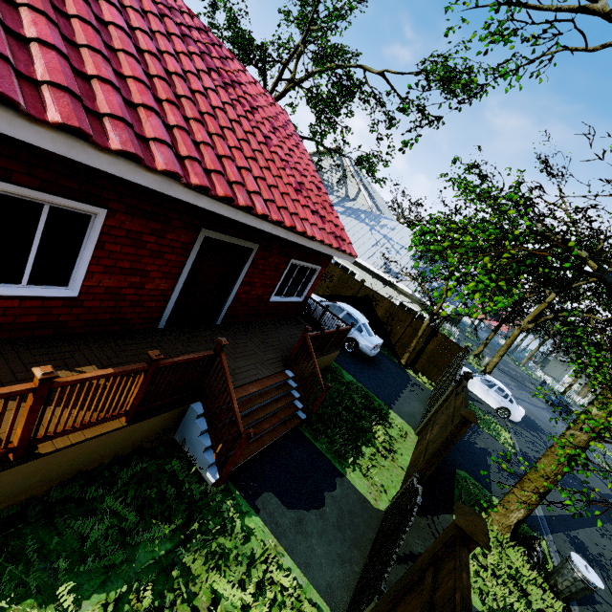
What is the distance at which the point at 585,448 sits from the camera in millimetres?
6914

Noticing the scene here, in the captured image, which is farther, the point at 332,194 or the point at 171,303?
the point at 332,194

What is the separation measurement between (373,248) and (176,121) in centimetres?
1643

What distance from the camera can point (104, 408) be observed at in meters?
3.97

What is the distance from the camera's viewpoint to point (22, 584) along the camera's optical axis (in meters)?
2.82

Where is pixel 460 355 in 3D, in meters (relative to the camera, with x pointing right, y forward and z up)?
(7.20, 14.27, -2.30)

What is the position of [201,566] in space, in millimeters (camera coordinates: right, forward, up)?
(-1247, 3645, -3104)

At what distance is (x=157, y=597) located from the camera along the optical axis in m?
3.26

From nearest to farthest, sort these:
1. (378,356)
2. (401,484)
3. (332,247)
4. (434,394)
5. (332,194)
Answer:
(401,484) → (332,247) → (434,394) → (378,356) → (332,194)

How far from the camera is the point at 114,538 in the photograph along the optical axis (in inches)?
136

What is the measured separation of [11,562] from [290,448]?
4.16m

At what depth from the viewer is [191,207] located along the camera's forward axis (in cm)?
521

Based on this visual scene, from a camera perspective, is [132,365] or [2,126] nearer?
[2,126]

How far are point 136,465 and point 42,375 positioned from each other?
222 cm

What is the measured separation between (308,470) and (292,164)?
781 centimetres

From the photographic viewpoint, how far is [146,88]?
4.25 m

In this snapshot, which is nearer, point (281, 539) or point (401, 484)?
point (281, 539)

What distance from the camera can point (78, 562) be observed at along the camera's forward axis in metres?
3.15

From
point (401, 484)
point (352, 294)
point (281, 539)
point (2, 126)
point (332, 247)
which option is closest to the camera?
point (2, 126)

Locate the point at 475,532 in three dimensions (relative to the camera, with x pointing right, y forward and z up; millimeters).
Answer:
(1536, 2770, -2047)

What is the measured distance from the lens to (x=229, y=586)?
365cm

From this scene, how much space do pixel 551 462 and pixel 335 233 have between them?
792cm

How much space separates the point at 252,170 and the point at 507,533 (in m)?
10.4
